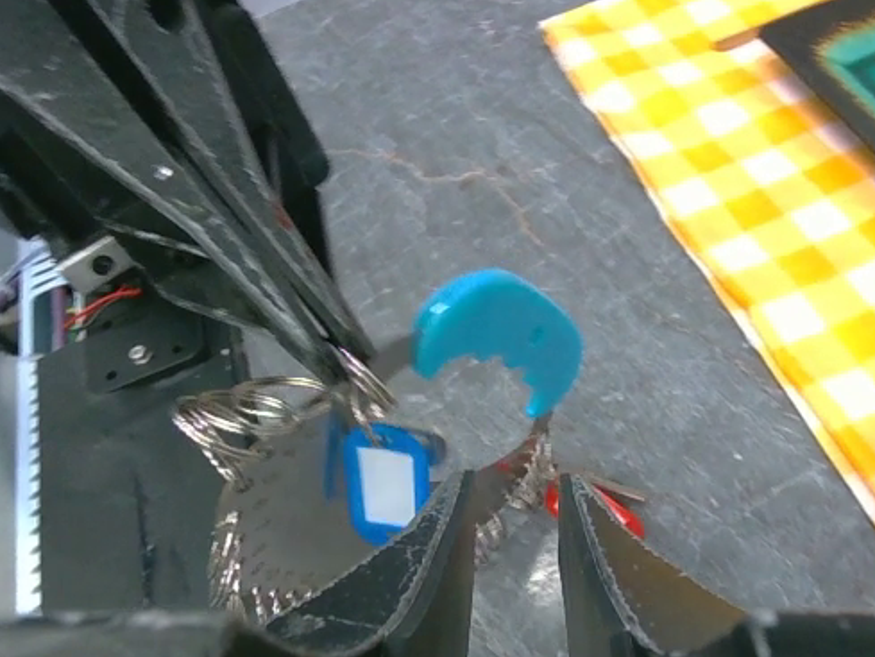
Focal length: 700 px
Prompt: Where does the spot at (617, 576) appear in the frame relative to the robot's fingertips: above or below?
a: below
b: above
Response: a

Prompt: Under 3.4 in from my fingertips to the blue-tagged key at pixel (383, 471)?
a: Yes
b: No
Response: a

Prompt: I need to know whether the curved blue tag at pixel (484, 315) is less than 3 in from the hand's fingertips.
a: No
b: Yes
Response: b

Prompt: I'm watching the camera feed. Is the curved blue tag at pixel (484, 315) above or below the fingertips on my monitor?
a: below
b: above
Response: b

